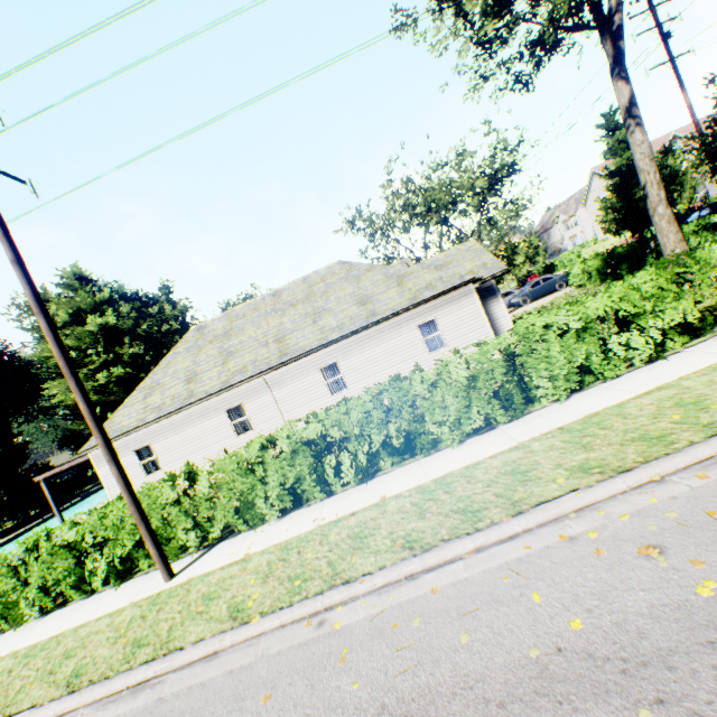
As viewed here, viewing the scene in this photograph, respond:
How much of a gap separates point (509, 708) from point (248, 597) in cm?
399

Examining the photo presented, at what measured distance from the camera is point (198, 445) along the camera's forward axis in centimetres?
1745

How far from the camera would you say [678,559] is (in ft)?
10.6

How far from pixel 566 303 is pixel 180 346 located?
19958 millimetres

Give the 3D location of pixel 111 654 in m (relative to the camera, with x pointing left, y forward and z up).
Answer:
(3.76, 5.46, -4.51)

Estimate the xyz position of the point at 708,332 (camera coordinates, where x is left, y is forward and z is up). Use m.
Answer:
(-7.73, 7.91, 0.58)

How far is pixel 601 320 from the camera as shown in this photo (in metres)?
8.27

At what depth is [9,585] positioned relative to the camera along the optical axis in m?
8.16

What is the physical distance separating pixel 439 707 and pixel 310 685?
1.42 m

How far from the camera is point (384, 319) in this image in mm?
16297

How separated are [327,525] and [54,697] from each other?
14.3ft

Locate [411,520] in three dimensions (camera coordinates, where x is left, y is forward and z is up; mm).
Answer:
(-816, 5500, -2484)

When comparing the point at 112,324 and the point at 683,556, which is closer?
the point at 683,556

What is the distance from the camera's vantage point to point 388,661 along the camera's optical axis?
348 cm

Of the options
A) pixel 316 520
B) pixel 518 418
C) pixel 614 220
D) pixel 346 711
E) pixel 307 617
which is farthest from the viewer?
pixel 614 220

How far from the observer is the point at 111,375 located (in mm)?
41594

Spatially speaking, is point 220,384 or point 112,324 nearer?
point 220,384

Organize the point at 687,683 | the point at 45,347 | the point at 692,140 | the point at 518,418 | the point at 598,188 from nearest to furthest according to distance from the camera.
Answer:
1. the point at 687,683
2. the point at 518,418
3. the point at 692,140
4. the point at 45,347
5. the point at 598,188

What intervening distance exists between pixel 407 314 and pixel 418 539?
12665 mm

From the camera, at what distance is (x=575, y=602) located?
10.7 feet

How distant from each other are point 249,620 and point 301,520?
244 cm

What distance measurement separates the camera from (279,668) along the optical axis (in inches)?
157

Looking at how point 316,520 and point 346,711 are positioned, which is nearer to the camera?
point 346,711
